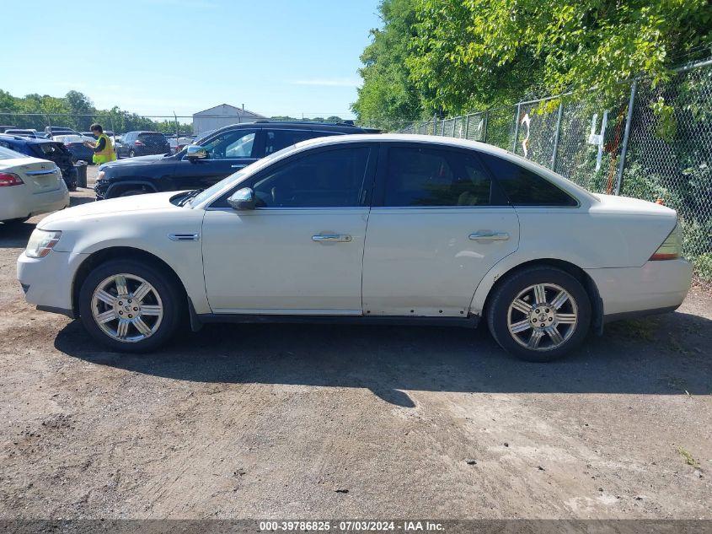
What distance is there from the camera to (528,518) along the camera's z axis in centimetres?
269

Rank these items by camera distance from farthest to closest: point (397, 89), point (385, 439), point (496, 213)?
point (397, 89) → point (496, 213) → point (385, 439)

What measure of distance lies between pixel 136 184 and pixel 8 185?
1.95 meters

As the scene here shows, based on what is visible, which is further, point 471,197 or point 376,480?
point 471,197

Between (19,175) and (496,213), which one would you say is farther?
(19,175)

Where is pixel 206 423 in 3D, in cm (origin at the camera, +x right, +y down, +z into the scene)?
(-95, 100, 350)

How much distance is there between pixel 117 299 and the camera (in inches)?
176

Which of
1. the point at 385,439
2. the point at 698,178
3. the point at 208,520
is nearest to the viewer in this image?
the point at 208,520

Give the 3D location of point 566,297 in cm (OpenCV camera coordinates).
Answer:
(169, 24, 440)

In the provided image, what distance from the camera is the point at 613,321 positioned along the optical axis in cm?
491

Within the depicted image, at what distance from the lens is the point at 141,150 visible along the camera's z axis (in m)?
27.9

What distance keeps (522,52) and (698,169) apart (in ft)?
20.7

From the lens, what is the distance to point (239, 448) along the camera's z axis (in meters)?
3.23

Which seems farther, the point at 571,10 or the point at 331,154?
the point at 571,10

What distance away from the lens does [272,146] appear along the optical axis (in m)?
9.12

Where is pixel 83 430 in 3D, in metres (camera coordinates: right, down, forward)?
(-1.68, 1.01, 3.39)

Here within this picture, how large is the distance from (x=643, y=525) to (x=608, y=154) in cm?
693

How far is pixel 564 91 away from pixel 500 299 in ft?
18.2

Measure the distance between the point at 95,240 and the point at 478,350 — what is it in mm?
3289

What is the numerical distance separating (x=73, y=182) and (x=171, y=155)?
714 cm

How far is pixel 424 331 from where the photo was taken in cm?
515

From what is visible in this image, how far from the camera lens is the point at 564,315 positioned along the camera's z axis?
4.43 meters

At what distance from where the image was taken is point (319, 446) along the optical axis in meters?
3.26
